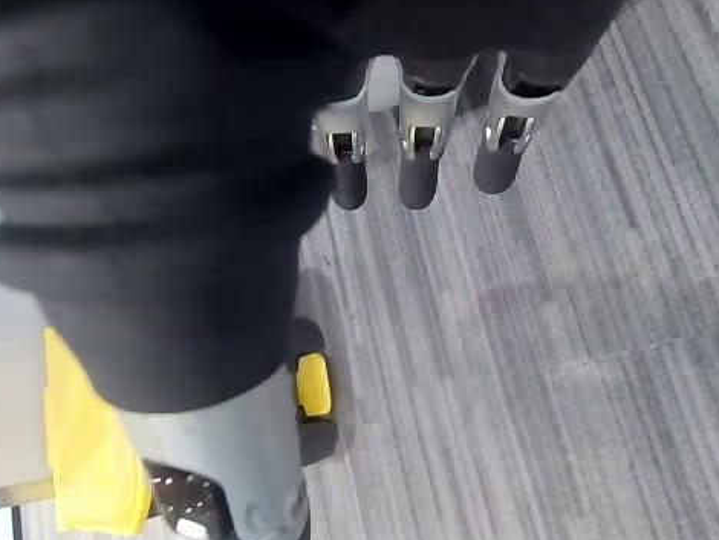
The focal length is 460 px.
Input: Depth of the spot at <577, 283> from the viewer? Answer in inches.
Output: Around 24.2 in.
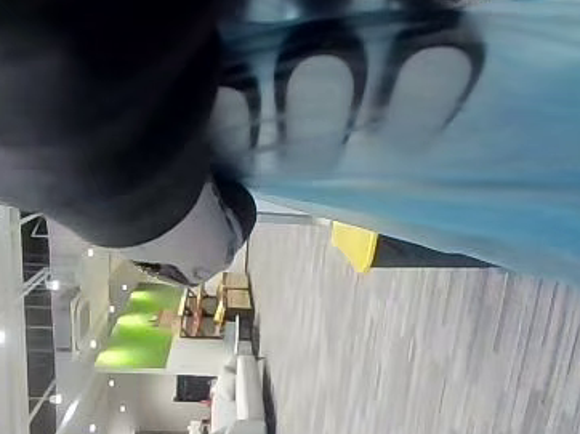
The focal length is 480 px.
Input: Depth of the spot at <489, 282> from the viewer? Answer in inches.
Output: Around 57.2 in.
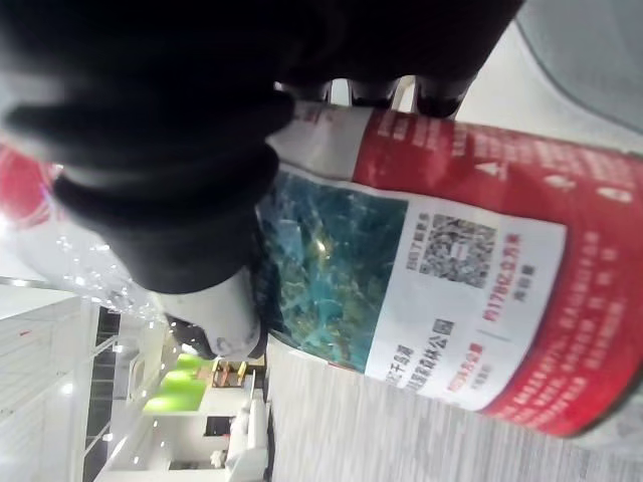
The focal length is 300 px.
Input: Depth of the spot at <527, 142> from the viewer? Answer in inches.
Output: Around 2.5 in.
